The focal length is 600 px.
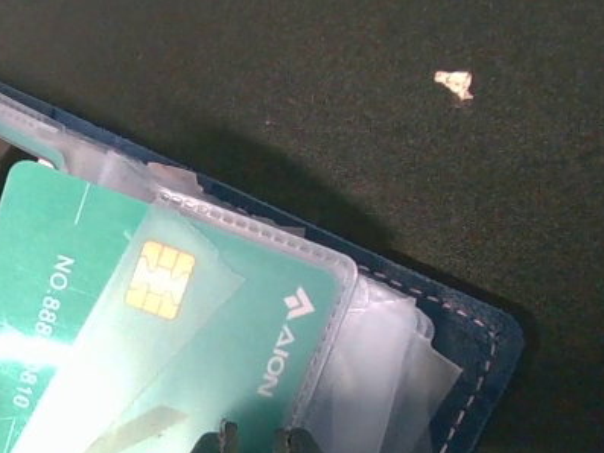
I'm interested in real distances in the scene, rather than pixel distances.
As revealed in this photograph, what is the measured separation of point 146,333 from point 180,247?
15mm

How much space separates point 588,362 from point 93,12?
116 mm

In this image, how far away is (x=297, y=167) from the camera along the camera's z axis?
0.108 metres

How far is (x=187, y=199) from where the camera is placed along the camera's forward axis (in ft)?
0.341

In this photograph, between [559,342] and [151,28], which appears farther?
[151,28]

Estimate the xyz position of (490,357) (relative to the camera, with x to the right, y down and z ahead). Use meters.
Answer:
(0.029, 0.020, 0.093)

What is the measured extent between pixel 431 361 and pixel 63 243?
60mm

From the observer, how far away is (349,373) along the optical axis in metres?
0.089

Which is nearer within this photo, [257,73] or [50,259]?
[50,259]

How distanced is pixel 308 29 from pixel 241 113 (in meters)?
0.019

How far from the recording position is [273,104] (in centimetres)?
11.1

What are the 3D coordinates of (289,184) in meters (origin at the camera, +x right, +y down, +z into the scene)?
(-0.002, -0.007, 0.108)

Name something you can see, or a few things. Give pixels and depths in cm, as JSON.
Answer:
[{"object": "teal card", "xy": [46, 345], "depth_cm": 9.3}, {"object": "card holder", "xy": [484, 345], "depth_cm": 9.4}]

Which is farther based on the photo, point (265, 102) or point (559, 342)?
point (265, 102)

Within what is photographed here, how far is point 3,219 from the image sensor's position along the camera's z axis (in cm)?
9.2

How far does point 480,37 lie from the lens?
0.327 feet

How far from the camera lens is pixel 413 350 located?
0.090 m

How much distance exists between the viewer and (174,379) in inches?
3.59
